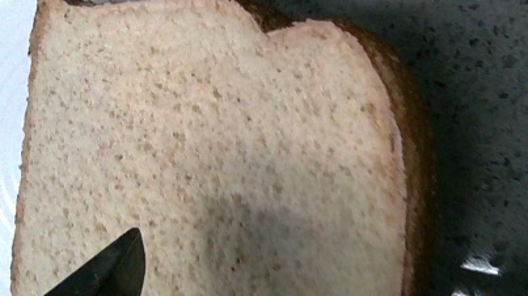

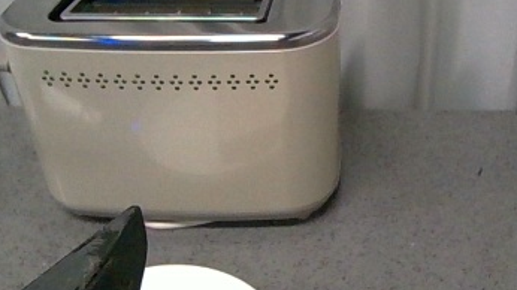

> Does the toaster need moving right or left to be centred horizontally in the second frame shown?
right
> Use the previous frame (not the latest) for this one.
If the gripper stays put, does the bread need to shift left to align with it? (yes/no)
no
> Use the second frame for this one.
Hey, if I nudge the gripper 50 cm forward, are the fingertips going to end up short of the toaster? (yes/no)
no
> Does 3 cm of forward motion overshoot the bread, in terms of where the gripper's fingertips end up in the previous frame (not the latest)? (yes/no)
yes
